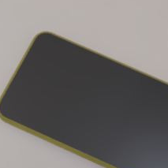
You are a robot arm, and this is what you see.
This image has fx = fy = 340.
distance from the phone located at (114, 116) to the surface at (19, 143)?

about 6.3 centimetres

What distance separates the phone located at (114, 116) from the camera?

about 22.1 centimetres

Check whether the distance from the camera to the surface at (140, 80) exceeds 10 centimetres. (yes/no)

yes

Say the depth of the surface at (19, 143).

about 22.0 centimetres

the depth at the surface at (140, 156)?

about 21.4 centimetres

